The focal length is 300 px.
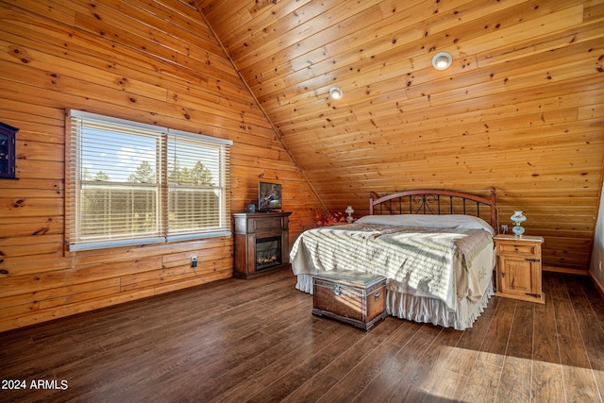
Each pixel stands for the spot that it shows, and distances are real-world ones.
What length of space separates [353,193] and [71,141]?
402 cm

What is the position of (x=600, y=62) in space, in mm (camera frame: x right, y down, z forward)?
(2464, -1145, 2492)

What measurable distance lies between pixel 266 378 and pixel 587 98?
3.58 metres

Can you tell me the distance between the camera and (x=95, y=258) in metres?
3.04

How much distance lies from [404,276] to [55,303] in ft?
10.6

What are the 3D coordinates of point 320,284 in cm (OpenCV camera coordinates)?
(17, 76, 276)

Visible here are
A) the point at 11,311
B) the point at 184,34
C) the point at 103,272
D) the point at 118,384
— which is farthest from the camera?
the point at 184,34

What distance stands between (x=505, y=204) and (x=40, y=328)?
534 cm

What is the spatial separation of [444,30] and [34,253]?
4212 mm

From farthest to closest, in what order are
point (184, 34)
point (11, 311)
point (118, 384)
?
point (184, 34) > point (11, 311) > point (118, 384)

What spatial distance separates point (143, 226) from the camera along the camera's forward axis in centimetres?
343

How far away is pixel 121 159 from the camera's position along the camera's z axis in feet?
10.6

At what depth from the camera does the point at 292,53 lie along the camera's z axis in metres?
3.70

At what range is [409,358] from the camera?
205 centimetres

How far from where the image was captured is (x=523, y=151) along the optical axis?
3432 millimetres

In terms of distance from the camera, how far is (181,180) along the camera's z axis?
379cm

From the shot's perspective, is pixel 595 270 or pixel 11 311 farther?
pixel 595 270

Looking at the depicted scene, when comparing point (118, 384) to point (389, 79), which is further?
point (389, 79)

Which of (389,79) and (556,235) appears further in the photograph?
(556,235)

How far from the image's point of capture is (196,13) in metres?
3.83

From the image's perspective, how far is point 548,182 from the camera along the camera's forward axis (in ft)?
11.7

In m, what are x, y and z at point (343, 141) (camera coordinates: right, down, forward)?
(0.61, -0.90, 4.49)

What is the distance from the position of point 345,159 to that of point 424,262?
251 cm
